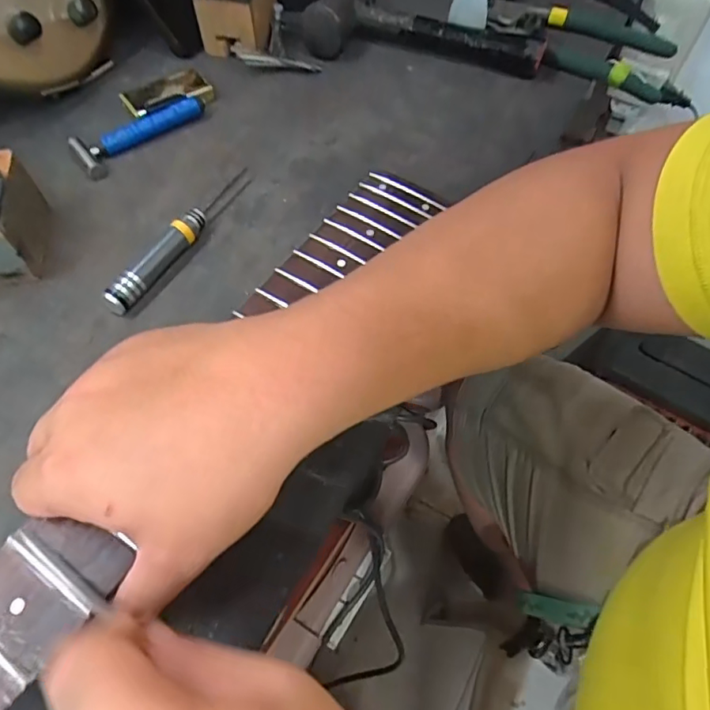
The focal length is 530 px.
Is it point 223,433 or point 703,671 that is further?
point 703,671

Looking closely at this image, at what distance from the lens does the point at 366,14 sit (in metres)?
0.481

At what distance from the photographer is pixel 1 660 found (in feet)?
0.679

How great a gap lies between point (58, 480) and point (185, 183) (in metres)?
0.253

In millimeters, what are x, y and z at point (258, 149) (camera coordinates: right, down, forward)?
(-76, -162, 415)

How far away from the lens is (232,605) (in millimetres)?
252

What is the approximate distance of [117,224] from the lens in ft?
1.243

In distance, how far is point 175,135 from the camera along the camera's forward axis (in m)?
0.420

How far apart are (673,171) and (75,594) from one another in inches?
13.64

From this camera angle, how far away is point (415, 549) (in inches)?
39.59

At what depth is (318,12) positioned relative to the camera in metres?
0.453

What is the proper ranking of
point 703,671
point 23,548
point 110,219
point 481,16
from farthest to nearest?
point 481,16 > point 110,219 > point 703,671 > point 23,548

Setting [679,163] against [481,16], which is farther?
[481,16]

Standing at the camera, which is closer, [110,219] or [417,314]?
[417,314]

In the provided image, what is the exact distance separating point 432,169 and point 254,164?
0.137m

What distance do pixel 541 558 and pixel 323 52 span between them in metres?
0.512

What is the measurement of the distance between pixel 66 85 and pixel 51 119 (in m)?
0.035

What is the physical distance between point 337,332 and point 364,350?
1.5cm

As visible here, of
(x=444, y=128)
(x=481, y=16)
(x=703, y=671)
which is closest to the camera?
(x=703, y=671)

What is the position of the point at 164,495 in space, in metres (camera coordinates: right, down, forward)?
(-0.075, 0.055, 0.208)

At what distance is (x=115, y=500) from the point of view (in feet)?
0.677

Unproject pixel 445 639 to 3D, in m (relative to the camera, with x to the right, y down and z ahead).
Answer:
(0.158, 0.498, 0.925)

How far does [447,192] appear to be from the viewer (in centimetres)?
40.0
